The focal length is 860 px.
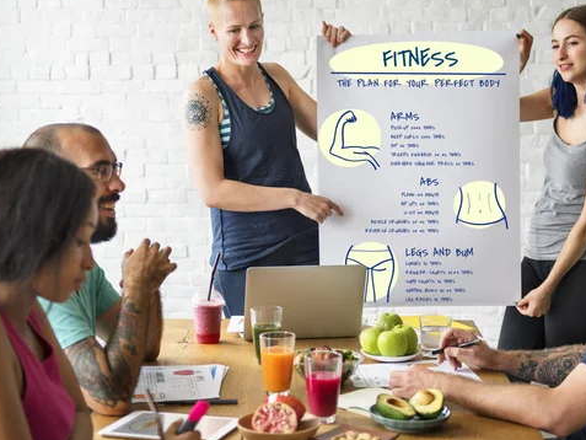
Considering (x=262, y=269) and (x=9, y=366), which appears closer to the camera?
(x=9, y=366)

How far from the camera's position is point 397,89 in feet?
9.96

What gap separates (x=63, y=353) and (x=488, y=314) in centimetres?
315

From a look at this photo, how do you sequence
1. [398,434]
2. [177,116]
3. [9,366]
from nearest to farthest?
1. [9,366]
2. [398,434]
3. [177,116]

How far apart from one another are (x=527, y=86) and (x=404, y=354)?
2.50m

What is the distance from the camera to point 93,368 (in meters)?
1.75

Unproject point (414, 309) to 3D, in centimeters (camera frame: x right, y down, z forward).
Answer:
(62, 45, 439)

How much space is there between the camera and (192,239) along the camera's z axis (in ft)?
14.5

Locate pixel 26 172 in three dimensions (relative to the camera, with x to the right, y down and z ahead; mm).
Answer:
(-397, -70, 1297)

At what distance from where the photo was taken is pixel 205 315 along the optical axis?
236 centimetres

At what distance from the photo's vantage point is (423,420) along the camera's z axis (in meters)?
1.60

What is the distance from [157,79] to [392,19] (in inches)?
47.6

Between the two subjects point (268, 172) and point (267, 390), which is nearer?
point (267, 390)

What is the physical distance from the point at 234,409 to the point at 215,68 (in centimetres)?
159

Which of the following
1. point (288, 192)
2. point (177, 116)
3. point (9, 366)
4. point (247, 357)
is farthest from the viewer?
point (177, 116)

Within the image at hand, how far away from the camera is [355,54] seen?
304 cm

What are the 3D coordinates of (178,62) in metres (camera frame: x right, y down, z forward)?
(-0.57, -0.79, 4.35)

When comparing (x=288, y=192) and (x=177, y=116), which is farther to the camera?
(x=177, y=116)

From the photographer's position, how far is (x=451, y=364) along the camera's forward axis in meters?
2.08

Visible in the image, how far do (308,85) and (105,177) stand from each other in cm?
245

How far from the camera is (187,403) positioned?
1.80 meters

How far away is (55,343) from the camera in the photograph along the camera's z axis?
164 centimetres

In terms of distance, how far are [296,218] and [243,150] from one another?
0.30m
